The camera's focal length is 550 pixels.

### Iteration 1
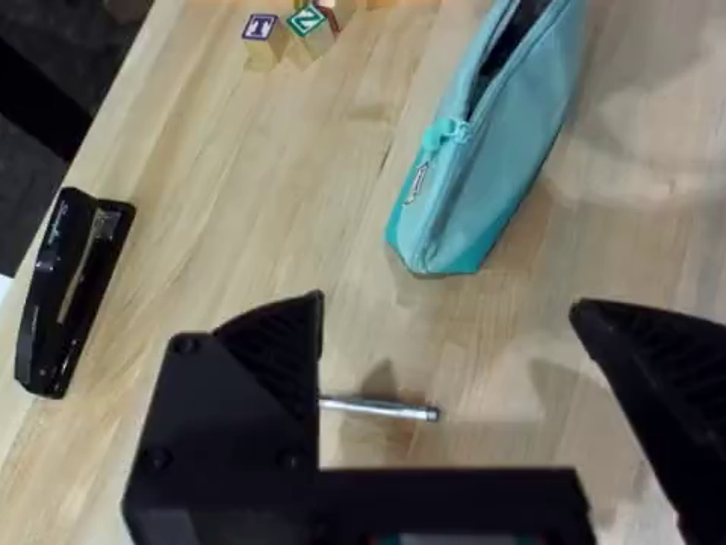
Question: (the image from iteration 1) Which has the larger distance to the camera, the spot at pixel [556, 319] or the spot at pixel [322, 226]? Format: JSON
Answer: {"value": "spot at pixel [322, 226]"}


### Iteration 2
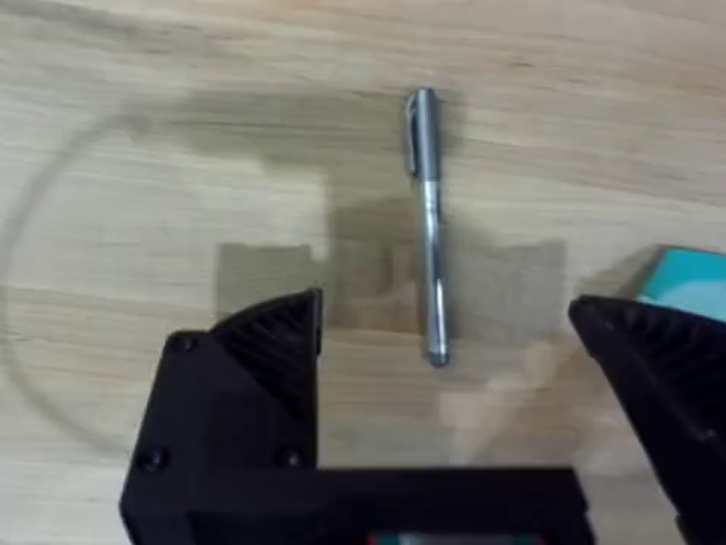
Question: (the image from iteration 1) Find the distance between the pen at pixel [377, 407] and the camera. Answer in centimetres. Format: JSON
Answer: {"value_cm": 39.1}


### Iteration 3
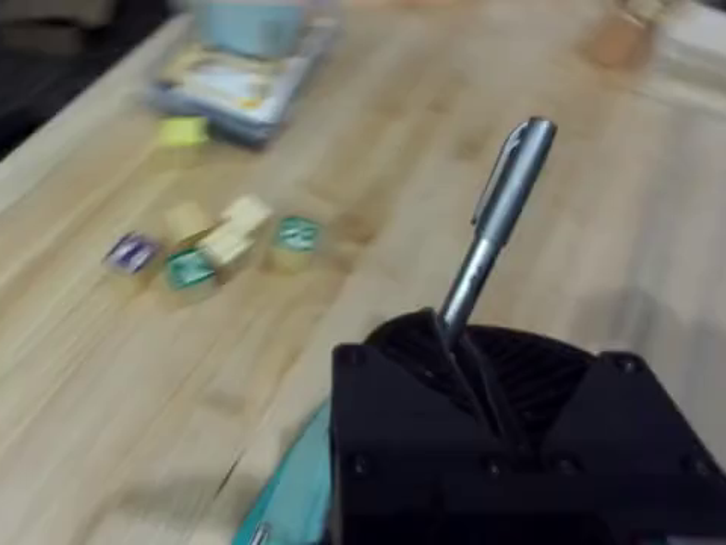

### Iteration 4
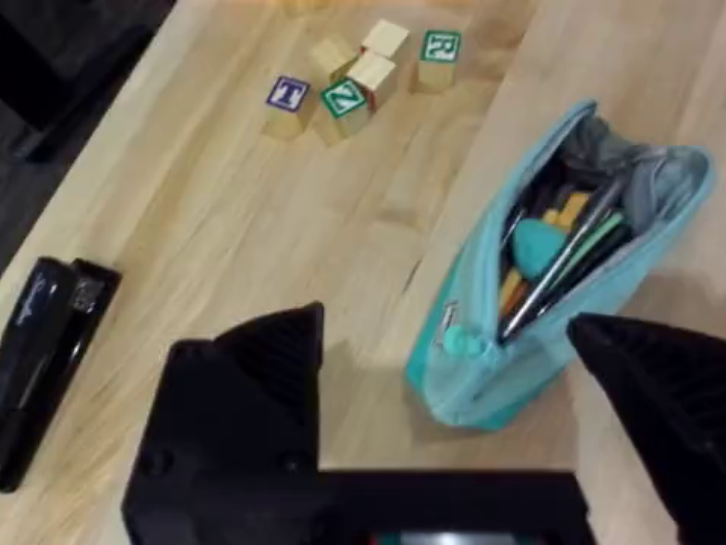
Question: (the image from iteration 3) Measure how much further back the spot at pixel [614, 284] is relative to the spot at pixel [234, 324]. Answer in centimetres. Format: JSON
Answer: {"value_cm": 7.6}

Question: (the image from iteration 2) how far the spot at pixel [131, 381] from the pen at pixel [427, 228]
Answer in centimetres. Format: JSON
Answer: {"value_cm": 17.6}

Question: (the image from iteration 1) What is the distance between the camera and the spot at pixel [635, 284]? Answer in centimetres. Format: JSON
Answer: {"value_cm": 39.0}

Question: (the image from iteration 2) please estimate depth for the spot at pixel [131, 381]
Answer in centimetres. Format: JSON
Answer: {"value_cm": 28.0}

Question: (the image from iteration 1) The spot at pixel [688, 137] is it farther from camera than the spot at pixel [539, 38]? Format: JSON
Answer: {"value": true}

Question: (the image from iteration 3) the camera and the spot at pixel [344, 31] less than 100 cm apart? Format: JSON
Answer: {"value": true}

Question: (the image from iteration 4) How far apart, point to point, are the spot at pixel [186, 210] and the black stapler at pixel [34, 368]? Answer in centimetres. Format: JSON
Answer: {"value_cm": 16.9}

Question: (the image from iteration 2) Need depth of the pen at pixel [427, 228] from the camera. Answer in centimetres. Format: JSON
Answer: {"value_cm": 29.4}

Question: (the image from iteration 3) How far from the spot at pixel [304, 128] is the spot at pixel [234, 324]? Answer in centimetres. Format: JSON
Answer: {"value_cm": 20.9}

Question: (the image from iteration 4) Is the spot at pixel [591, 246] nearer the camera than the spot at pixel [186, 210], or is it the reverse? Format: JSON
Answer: {"value": "spot at pixel [591, 246]"}

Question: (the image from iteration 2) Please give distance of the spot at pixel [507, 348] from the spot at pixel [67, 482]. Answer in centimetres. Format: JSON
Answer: {"value_cm": 24.8}

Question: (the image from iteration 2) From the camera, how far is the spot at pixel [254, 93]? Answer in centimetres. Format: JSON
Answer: {"value_cm": 27.8}

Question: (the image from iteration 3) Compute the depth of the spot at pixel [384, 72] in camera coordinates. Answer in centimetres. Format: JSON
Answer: {"value_cm": 57.4}

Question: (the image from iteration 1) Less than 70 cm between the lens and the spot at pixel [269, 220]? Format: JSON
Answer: {"value": true}

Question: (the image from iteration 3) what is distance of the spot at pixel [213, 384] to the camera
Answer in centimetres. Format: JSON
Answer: {"value_cm": 40.0}

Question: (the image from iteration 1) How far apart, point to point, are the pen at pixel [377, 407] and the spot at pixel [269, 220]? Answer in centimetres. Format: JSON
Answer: {"value_cm": 18.5}

